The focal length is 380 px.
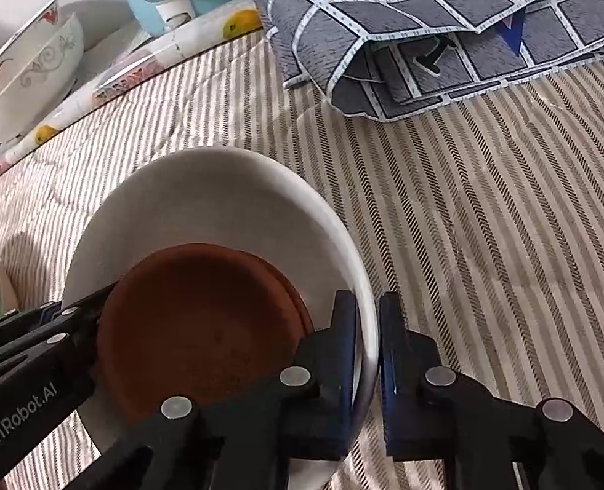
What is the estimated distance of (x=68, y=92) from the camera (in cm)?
37.3

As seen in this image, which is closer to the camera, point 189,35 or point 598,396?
point 598,396

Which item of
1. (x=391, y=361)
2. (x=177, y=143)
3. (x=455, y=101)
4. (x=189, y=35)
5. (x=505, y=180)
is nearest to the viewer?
(x=391, y=361)

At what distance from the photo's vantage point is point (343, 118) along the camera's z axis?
207mm

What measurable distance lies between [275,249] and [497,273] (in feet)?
0.307

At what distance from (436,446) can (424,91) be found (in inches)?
7.00

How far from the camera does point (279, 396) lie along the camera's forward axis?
0.076 meters

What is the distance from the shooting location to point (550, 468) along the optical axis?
0.159 ft

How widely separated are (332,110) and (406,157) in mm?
58

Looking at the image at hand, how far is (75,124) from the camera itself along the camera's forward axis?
32.5 cm

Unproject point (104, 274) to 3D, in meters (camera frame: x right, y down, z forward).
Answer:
(-0.081, 0.014, 0.140)

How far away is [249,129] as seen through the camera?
0.230m

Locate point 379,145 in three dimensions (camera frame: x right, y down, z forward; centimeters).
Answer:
(4.0, -5.2, 19.1)

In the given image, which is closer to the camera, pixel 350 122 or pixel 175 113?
pixel 350 122

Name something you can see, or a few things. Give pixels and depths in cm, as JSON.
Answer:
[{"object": "brown saucer", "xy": [199, 333], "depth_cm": 12.6}, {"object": "white bowl", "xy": [211, 198], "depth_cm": 13.6}]

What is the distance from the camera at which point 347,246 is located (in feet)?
0.319

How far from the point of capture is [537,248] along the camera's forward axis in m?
0.143

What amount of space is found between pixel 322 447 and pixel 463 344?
0.310 feet
